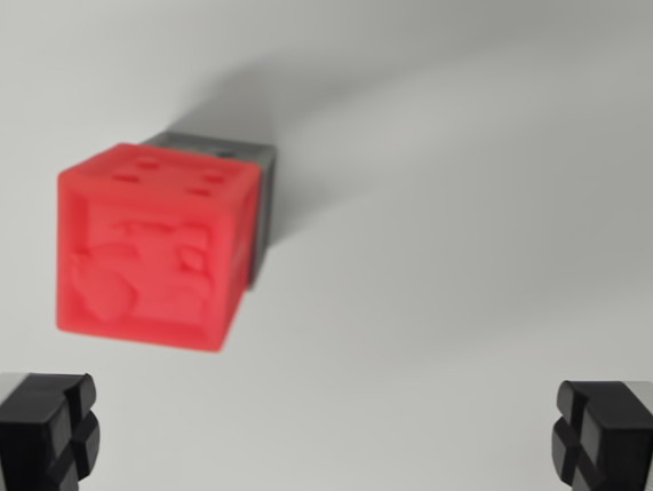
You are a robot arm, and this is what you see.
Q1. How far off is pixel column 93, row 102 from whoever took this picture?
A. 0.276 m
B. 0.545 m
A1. A

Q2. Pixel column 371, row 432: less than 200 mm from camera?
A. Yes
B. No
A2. B

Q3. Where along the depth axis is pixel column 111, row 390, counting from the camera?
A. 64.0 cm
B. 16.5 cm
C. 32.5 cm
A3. C

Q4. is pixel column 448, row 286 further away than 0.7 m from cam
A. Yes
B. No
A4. B

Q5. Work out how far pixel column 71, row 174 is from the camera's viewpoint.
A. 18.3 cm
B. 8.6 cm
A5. A

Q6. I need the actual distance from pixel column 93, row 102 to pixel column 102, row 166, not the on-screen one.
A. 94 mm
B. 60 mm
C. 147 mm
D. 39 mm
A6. A

